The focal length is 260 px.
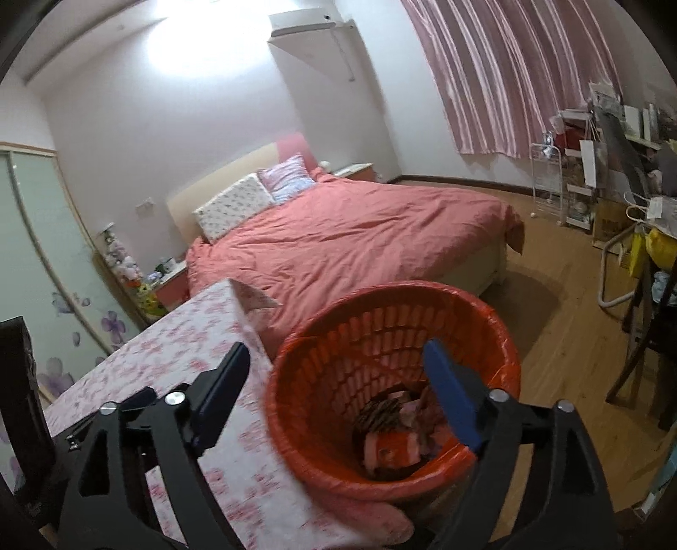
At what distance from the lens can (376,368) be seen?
1.375 feet

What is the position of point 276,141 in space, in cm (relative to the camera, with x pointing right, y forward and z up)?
(-61.3, 229.0, 132.7)

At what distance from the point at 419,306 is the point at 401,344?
8.6 centimetres

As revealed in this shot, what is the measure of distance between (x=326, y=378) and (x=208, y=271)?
4.563ft

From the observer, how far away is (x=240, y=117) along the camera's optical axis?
204.1 centimetres

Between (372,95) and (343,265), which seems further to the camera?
(372,95)

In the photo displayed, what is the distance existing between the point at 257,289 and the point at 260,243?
999 mm

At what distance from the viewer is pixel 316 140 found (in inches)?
97.67

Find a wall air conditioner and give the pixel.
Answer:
(304,26)

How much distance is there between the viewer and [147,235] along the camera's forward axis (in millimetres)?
1948

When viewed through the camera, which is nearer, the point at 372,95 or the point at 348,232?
the point at 348,232

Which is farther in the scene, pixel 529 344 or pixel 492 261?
pixel 492 261

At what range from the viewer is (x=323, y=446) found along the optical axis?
27.7 cm

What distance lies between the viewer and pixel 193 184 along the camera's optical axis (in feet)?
6.689

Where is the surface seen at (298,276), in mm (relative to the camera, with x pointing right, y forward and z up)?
(-159, 1030, -4)

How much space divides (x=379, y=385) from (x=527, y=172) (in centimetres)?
229.0

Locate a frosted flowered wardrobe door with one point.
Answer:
[42,253]

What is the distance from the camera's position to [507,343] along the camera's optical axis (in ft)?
0.697

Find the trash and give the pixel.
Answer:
(393, 436)

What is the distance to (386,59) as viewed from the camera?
2.108 meters

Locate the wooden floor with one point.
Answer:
(562, 338)
